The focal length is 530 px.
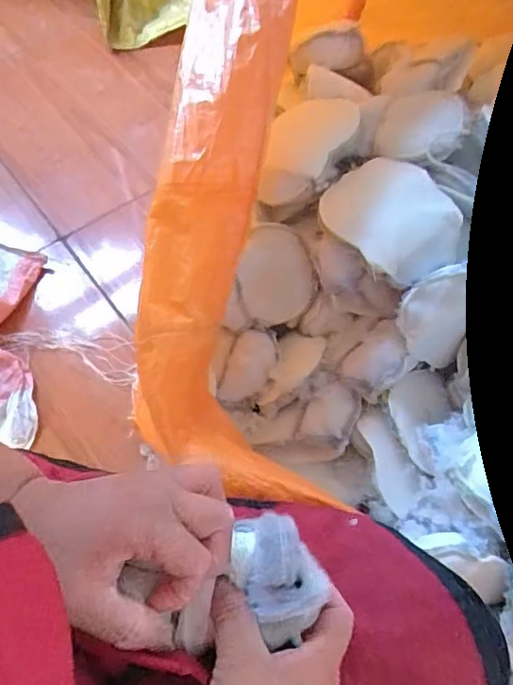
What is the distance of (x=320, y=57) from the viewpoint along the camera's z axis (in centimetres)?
88.1

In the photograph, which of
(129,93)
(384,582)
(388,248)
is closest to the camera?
(384,582)

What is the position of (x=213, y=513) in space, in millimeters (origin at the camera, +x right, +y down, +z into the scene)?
(-25, 99, 305)

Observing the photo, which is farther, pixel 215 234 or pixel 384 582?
pixel 215 234

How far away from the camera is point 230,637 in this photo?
0.289m

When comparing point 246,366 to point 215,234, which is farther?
point 246,366

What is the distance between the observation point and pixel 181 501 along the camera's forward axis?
0.994 ft

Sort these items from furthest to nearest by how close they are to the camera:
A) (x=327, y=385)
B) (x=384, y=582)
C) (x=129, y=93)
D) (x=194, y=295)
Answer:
(x=129, y=93)
(x=327, y=385)
(x=194, y=295)
(x=384, y=582)

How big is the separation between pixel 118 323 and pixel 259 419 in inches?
13.02

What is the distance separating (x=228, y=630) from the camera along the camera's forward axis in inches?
11.46

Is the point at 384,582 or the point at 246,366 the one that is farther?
the point at 246,366

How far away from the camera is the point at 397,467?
680 mm

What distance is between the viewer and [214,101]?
21.83 inches

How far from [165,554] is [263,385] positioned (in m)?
0.499

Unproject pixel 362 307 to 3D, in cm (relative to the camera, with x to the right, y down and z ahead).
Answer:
(15.2, -5.1, 75.8)

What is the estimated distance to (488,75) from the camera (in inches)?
33.92

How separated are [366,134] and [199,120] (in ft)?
0.906

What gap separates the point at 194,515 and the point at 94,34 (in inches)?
54.86

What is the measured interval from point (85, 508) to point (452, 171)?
0.616m

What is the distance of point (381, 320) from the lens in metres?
0.737

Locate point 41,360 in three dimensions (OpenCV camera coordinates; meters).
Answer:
(-0.364, 0.031, 0.896)

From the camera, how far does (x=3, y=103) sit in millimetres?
1245

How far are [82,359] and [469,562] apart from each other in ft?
2.137
